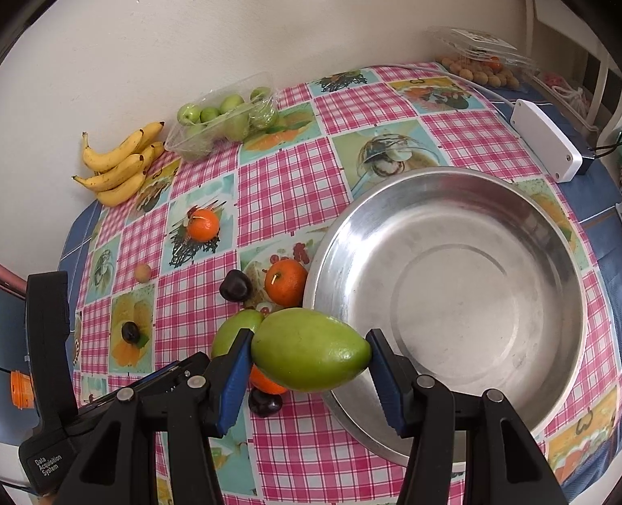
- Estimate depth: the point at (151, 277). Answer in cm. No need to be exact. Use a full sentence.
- The point at (151, 277) lies at roughly 28 cm from the camera.
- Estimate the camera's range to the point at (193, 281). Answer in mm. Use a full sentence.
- The depth of the point at (193, 281) is 250 mm.
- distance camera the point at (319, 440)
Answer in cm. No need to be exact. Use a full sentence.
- Measured from the camera, the point at (319, 440) is 15 cm away.
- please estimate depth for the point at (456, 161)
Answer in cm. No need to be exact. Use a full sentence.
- The z-distance from the camera to the point at (456, 161) is 22 cm.
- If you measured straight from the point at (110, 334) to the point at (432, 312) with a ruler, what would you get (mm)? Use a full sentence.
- The straight-line distance between the point at (110, 334) and the point at (432, 312) is 406 mm.
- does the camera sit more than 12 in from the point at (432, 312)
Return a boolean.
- False
